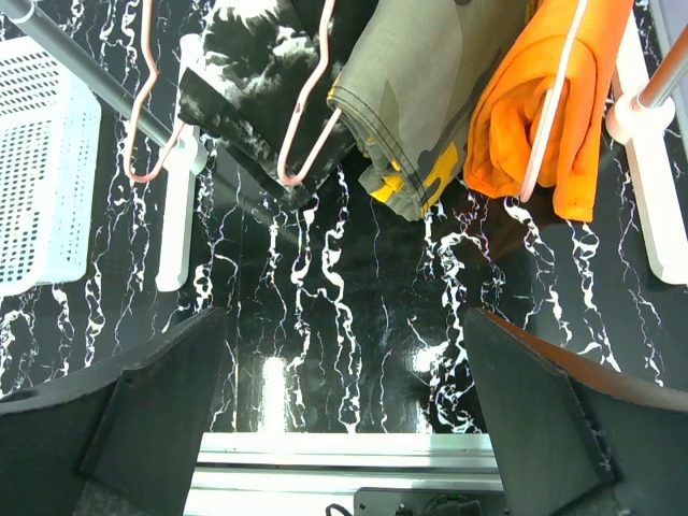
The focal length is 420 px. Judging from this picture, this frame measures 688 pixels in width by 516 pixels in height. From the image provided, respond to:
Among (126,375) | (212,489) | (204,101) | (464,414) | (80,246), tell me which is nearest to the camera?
(126,375)

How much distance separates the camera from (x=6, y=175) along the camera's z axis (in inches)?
25.05

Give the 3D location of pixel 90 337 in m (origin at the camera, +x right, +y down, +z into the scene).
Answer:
(-0.338, 0.098, 0.548)

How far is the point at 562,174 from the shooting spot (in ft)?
1.231

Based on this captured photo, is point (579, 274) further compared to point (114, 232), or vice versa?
point (114, 232)

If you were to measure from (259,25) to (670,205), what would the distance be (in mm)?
424

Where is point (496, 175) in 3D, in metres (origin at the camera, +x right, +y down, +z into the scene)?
(0.142, -0.083, 0.402)

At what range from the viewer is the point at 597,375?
0.278ft

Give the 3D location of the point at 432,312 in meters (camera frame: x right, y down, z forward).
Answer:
(0.093, 0.055, 0.465)

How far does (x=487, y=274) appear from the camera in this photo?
462mm

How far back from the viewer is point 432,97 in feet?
0.969

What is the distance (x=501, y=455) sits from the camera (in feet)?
0.379

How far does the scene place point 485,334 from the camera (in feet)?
0.416

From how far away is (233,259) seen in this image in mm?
531

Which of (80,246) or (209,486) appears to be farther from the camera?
(80,246)

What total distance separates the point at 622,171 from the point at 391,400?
35.5cm

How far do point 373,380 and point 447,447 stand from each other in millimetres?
102

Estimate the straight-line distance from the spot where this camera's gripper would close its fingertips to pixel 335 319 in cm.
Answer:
34.0

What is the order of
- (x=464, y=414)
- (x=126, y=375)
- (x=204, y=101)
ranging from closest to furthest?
(x=126, y=375), (x=204, y=101), (x=464, y=414)

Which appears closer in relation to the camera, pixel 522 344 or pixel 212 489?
pixel 522 344

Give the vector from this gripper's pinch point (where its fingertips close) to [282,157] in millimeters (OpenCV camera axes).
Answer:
(-52, -104, 190)

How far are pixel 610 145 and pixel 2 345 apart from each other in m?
0.815

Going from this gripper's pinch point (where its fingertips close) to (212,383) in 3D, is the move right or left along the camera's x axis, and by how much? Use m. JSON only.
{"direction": "left", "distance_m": 0.042}

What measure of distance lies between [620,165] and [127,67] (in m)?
0.696

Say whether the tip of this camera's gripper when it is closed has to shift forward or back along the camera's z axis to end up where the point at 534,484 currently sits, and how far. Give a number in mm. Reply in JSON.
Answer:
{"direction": "back", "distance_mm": 54}

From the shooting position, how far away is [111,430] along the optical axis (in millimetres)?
78

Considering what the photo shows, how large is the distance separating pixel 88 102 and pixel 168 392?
63.6 centimetres
